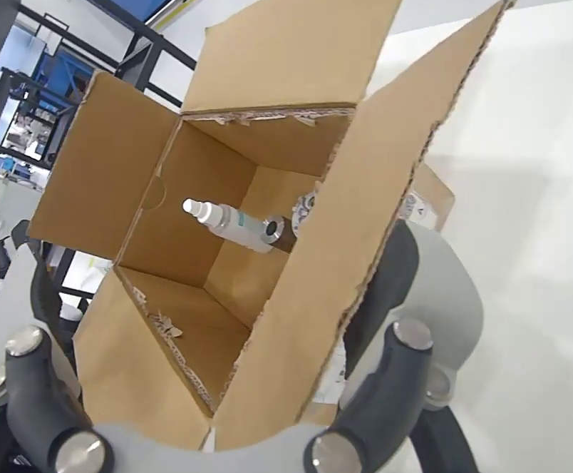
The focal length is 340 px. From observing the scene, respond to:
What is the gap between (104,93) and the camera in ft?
1.346

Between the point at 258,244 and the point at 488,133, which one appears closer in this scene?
the point at 488,133

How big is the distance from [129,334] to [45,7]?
385.1 centimetres

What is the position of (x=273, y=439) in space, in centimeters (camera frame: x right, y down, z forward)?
(-0.3, 3.7, 6.5)

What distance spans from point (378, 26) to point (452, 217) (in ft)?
0.584

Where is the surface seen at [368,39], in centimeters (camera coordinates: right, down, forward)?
(5.6, -13.3, 23.4)

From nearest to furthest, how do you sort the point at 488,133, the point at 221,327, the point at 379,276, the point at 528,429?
the point at 379,276 < the point at 528,429 < the point at 488,133 < the point at 221,327

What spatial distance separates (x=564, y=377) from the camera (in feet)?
0.827

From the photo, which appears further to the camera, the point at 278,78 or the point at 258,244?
the point at 258,244

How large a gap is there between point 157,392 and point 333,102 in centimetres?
26.1

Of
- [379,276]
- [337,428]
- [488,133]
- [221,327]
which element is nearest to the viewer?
[337,428]

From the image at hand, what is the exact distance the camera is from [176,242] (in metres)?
0.499

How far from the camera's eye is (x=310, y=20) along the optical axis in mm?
285

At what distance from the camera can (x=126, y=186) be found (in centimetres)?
44.2

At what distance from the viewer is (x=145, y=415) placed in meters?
0.273

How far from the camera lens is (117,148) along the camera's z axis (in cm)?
42.9

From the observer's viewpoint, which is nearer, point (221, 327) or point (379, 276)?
point (379, 276)

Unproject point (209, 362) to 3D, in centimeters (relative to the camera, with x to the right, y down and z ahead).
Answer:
(-6.9, 11.5, 30.9)

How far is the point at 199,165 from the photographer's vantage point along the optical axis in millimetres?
488

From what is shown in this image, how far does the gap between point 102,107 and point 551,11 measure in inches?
19.61

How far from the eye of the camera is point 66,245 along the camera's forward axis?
0.417 meters

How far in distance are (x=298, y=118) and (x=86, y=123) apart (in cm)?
30.3

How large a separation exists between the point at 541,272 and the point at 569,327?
0.131 feet
